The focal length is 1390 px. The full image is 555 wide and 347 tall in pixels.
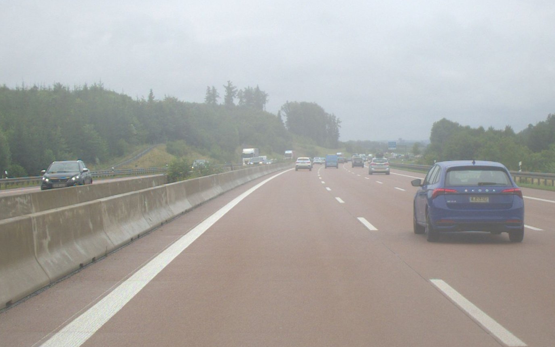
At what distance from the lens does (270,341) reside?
453 inches

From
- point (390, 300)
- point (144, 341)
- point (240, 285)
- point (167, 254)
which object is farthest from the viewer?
point (167, 254)

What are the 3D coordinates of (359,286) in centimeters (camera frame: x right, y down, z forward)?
(99, 134, 1658)

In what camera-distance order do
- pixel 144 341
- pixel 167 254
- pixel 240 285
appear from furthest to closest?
pixel 167 254 → pixel 240 285 → pixel 144 341

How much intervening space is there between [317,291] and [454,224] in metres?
7.30

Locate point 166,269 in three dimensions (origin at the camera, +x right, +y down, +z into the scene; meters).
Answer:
(-1.52, 1.30, 18.94)

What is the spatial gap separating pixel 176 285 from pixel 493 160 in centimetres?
787

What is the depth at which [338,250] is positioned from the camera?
2290 cm

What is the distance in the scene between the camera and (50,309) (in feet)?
46.0

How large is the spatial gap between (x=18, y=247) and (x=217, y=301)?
218 cm

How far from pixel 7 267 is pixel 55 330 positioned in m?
1.84

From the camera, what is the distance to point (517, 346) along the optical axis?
37.3 feet

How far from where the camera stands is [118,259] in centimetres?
2067

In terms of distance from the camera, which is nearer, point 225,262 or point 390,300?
point 390,300

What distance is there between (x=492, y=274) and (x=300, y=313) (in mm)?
5347

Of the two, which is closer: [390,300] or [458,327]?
[458,327]

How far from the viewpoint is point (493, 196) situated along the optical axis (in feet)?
74.5

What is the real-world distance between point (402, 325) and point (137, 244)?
37.0ft

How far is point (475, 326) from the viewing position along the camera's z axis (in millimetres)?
12694

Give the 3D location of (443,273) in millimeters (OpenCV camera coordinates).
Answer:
(2209, 1331, 18472)

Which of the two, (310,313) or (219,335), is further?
(310,313)

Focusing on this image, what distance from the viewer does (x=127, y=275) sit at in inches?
710

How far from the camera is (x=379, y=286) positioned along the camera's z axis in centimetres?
1649
